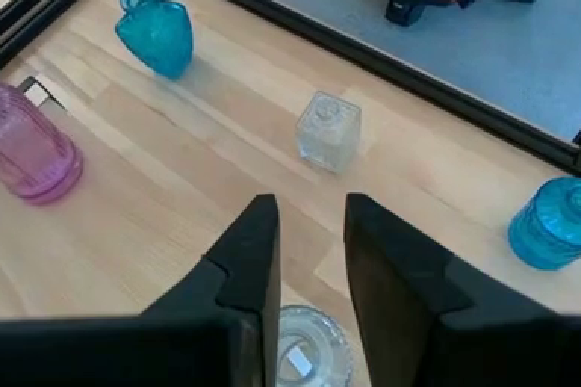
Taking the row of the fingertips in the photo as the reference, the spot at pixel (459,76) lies above it.
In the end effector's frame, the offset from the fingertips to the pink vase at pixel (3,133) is 0.198 meters left, 0.065 meters down and 0.236 meters forward.
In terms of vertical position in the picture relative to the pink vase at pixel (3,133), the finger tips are further down.
